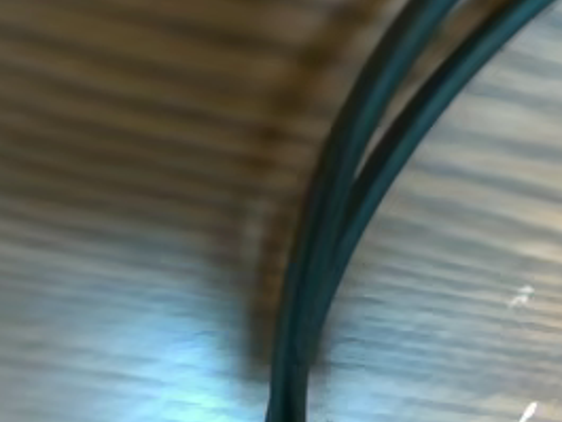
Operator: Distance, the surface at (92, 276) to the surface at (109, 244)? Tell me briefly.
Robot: Just about 6 mm.
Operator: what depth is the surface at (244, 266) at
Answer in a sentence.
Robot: I'd say 102 mm.
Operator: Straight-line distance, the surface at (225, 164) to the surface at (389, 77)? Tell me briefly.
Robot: Estimated: 25 mm.
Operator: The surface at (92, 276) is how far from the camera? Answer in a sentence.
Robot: It's 103 mm away.
